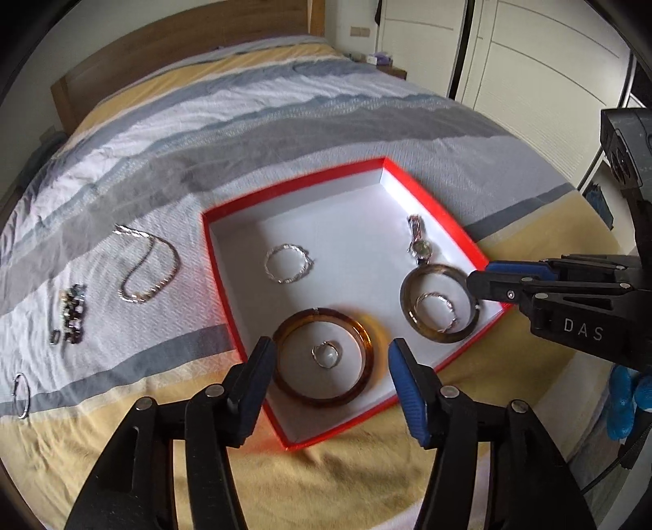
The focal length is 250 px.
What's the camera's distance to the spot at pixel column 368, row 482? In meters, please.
It's roughly 0.12m from the lens.
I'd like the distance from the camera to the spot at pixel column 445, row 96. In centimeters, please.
That's 114cm.
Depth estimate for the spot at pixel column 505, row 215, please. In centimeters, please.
The spot at pixel column 505, row 215 sits about 27cm away.
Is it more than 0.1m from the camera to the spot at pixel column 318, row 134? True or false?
True
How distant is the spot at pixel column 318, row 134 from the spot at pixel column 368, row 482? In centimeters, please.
Straight line: 43cm.
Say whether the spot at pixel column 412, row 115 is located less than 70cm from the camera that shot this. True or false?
True
